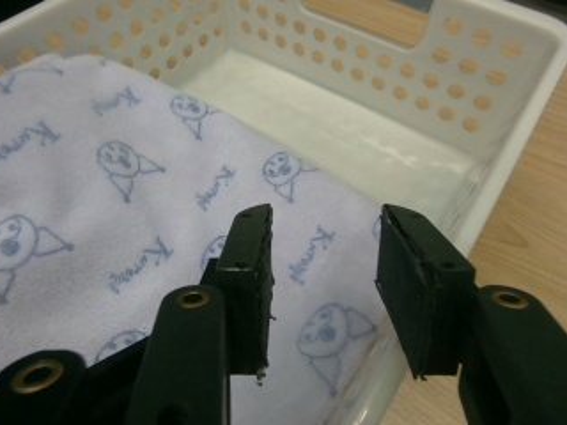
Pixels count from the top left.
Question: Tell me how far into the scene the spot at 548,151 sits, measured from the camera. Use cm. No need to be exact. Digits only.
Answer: 23

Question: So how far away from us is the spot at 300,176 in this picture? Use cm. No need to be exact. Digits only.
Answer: 18

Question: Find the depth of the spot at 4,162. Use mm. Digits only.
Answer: 154

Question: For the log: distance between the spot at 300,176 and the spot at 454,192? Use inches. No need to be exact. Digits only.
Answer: 4

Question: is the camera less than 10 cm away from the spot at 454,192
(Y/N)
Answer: N

